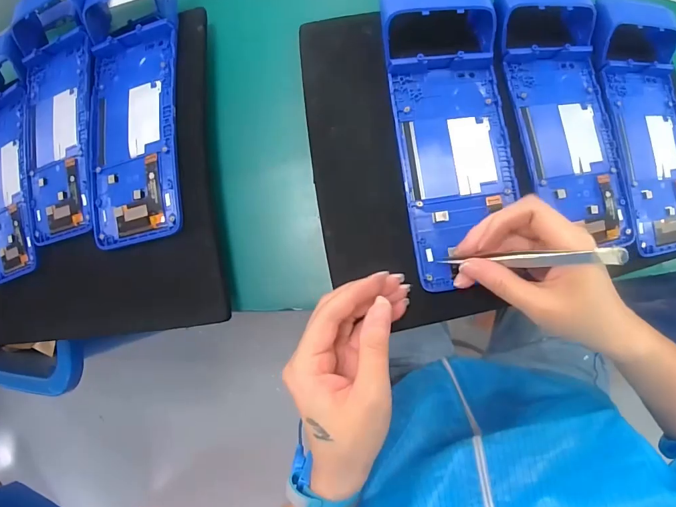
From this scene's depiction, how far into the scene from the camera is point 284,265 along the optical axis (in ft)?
0.96

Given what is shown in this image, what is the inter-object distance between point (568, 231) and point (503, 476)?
0.18 m

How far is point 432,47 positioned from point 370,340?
230 millimetres

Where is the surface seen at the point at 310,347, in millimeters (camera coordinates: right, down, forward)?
(-17, 53, 230)

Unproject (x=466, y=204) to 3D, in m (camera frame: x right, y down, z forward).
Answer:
(0.088, -0.034, 0.273)

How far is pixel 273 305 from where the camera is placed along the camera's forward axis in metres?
0.30

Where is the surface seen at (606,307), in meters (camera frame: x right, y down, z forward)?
(0.158, 0.036, 0.207)

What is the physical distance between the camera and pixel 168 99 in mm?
276

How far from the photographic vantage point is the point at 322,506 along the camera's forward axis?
0.24 meters

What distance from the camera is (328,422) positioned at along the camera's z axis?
0.722 ft

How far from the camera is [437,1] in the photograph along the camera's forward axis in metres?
0.24

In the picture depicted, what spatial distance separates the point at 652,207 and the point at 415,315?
0.694ft

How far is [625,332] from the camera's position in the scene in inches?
8.23

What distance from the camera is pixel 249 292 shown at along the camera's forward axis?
0.30 meters

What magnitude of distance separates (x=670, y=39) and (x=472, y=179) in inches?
9.20

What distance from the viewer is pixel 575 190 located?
10.45 inches
